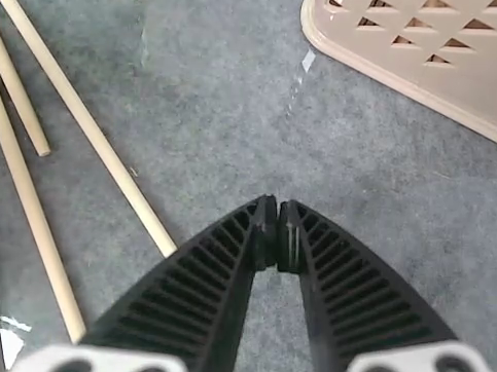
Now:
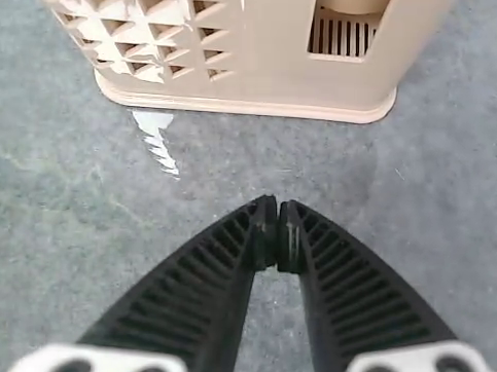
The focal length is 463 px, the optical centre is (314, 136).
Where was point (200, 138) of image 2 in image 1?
[374, 109]
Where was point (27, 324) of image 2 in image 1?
[168, 219]
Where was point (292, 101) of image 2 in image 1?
[480, 113]
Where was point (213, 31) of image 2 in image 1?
[483, 27]
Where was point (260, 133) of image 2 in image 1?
[431, 129]
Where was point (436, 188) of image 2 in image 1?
out of view
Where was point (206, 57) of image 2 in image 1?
[446, 44]
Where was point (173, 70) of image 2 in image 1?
[396, 40]
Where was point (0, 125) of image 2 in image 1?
[199, 21]
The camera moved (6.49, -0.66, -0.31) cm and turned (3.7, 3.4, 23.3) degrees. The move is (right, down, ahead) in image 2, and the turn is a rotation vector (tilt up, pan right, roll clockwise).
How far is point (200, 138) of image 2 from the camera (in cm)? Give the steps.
Match in image 1: (374, 109)
Lens distortion: small
Corrected for the turn = (374, 109) rotated by (-3.7, -3.4, -23.3) degrees = (337, 122)
Disparity in x = 337 - 200 = 137 px
Pixels from centre = 337 - 314 = 23 px
Depth = (focal length * move right - pixels from centre * move ahead) / disparity = (463 * 6.49 - 23 * (-0.31)) / 137 = (3004.87 - (-7.13)) / 137 = 3012 / 137 = 22.0 cm
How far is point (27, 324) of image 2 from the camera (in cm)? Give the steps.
Match in image 1: (168, 219)
Lens distortion: small
Corrected for the turn = (168, 219) rotated by (-3.7, -3.4, -23.3) degrees = (188, 310)
Disparity in x = 188 - 27 = 161 px
Pixels from centre = 188 - 314 = -126 px
Depth = (focal length * move right - pixels from centre * move ahead) / disparity = (463 * 6.49 - (-126) * (-0.31)) / 161 = (3004.87 - 39.06) / 161 = 2965.81 / 161 = 18.4 cm
